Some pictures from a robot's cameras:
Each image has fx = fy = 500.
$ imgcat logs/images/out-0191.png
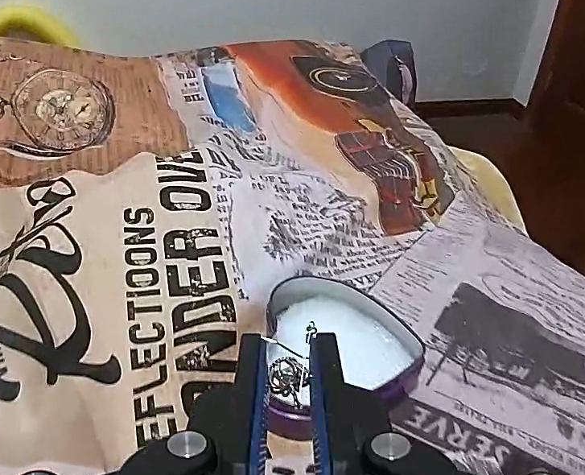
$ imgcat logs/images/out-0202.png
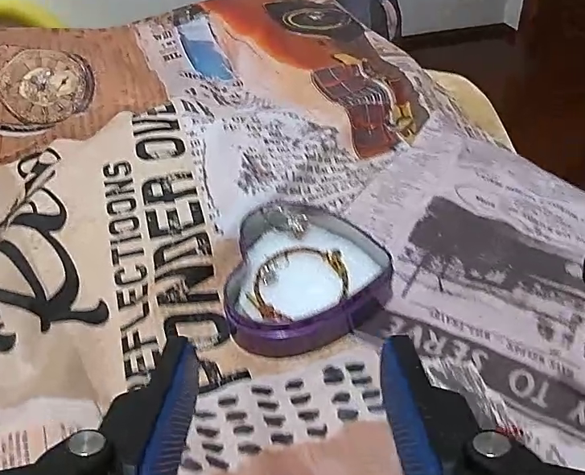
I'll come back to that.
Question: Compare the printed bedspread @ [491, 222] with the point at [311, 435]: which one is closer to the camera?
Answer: point at [311, 435]

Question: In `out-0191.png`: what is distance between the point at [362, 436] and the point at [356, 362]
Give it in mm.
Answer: 202

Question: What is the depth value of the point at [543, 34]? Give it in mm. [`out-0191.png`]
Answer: 1903

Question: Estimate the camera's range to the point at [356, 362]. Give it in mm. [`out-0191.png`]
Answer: 283

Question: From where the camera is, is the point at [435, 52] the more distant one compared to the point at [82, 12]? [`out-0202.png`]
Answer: yep

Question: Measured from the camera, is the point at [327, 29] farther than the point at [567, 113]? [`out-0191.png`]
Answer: nope

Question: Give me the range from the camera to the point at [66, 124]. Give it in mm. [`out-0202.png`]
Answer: 494

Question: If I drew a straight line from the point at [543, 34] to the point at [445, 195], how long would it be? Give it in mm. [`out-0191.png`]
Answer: 1924

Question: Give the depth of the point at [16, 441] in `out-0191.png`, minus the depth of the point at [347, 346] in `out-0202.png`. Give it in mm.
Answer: -78

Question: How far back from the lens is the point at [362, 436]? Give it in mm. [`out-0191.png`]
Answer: 85

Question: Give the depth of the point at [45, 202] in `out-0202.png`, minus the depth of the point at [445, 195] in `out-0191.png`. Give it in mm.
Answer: -157

